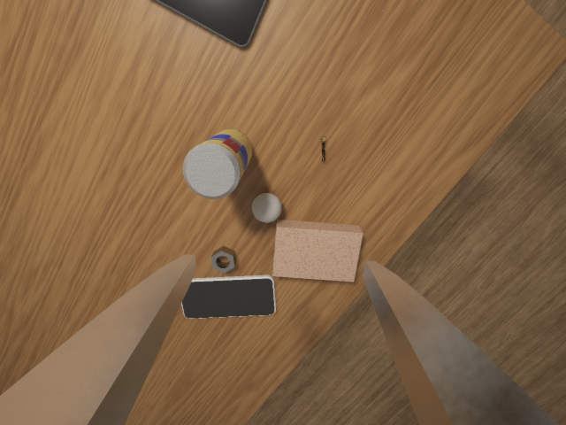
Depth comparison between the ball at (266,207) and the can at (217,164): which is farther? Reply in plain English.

Seen from the camera, of the ball at (266,207) and the can at (217,164) the further one is the ball.

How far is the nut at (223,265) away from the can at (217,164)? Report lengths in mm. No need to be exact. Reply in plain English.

As the crow flies, the nut at (223,265) to the can at (217,164) is 220 mm.

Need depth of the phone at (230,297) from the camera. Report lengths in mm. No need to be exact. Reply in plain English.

From the lens, the phone at (230,297) is about 482 mm away.

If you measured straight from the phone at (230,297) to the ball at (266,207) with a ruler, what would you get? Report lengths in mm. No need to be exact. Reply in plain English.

The 3D distance between the phone at (230,297) and the ball at (266,207) comes to 172 mm.

